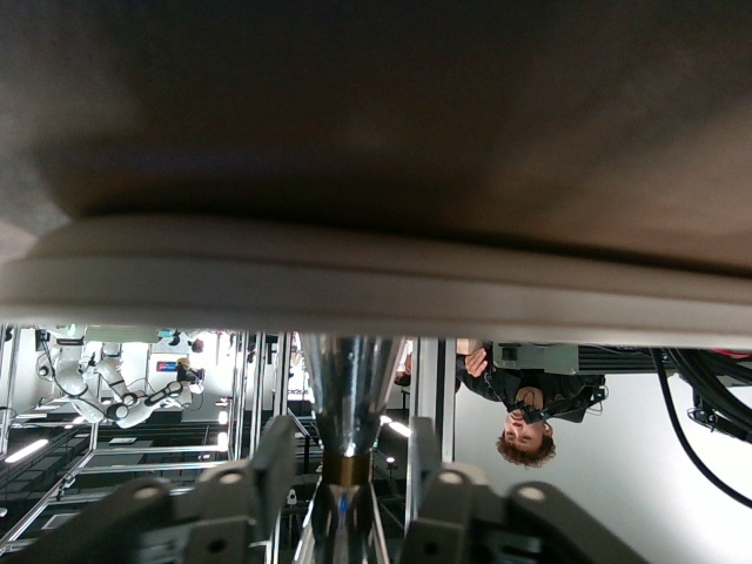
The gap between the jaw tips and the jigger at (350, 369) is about 0.089m.
